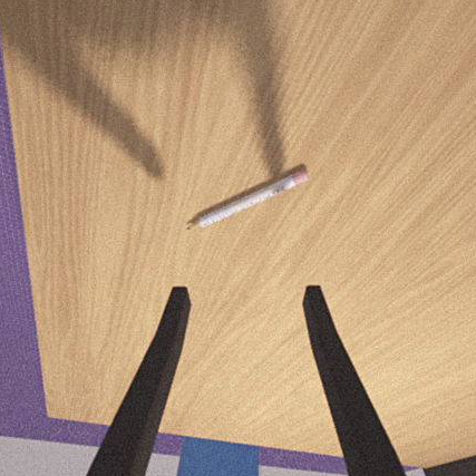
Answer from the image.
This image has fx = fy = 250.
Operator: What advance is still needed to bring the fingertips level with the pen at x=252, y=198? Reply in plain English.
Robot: In the gripper's forward direction, the gap from the tips to the pen at x=252, y=198 measures 6.8 cm.
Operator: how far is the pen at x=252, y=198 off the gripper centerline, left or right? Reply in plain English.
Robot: Measured left/right from the fingertips, the pen at x=252, y=198 sits 0.5 cm to the right.
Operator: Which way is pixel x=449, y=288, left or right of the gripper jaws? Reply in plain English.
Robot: The side of the gripper that pixel x=449, y=288 is on is the right.
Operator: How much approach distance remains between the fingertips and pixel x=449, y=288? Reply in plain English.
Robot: The remaining forward travel before the fingers are even with pixel x=449, y=288 is 6.4 cm.
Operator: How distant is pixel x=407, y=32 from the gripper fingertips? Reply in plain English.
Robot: Measured at the fingertips, my distance to pixel x=407, y=32 is 16.6 cm.
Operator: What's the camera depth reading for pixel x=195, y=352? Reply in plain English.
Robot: In camera coordinates, pixel x=195, y=352 has a depth of 33.2 cm.
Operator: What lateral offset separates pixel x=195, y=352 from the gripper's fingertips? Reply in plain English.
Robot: To line the gripper up with pixel x=195, y=352, it needs to move 7.3 cm to the left.
